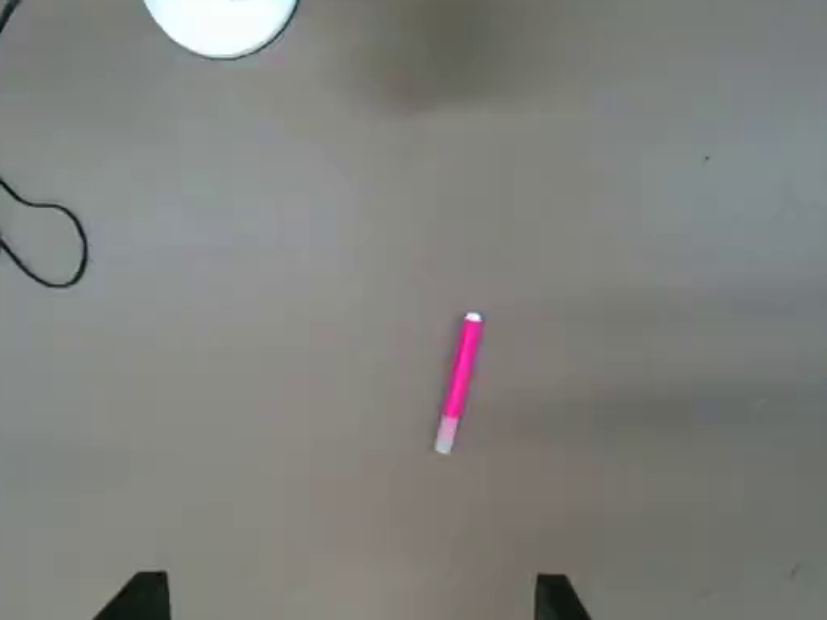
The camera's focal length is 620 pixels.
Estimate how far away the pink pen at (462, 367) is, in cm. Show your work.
Actual size ≈ 13.2 cm
Edge pixels: (443, 452), (475, 314)
Size in the image = √((475 − 443)² + (452 − 314)²) = 142 px
Distance = focal length × actual size / size in the image = 620 × 13.2 / 142 = 57.6 cm
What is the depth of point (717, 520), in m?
0.584
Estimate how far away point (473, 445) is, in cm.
58.4
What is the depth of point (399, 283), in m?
0.561
